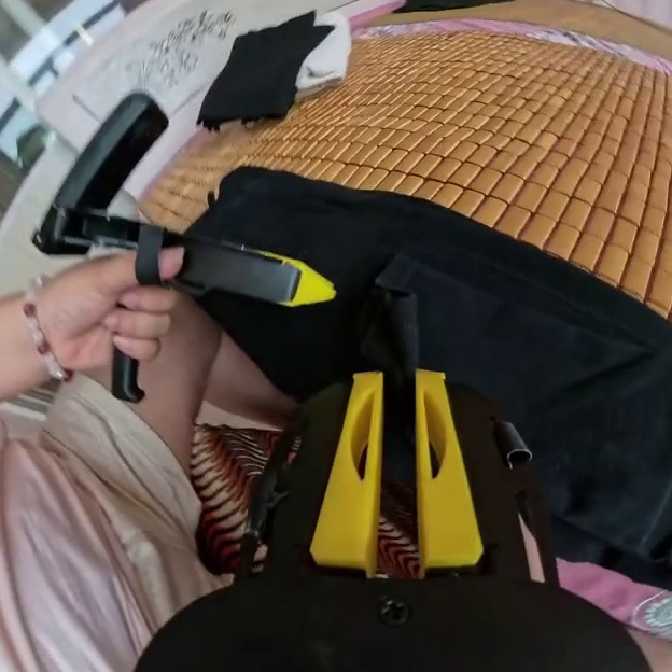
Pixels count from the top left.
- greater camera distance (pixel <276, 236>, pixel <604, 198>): pixel <276, 236>
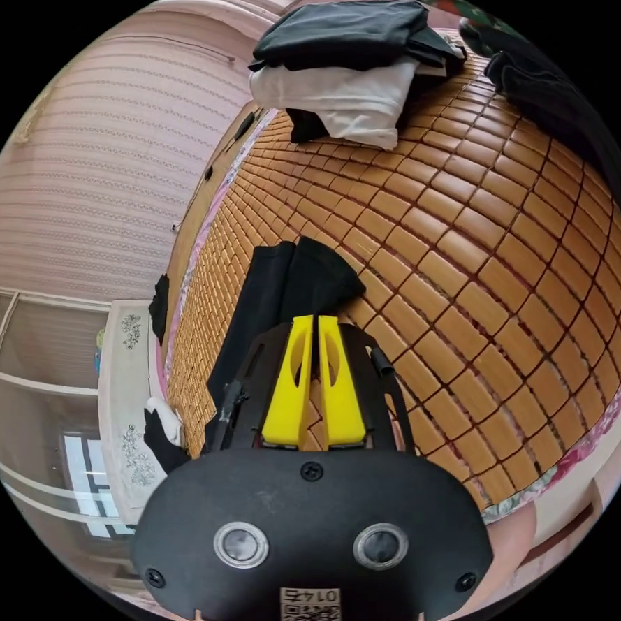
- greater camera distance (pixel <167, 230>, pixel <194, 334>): pixel <167, 230>
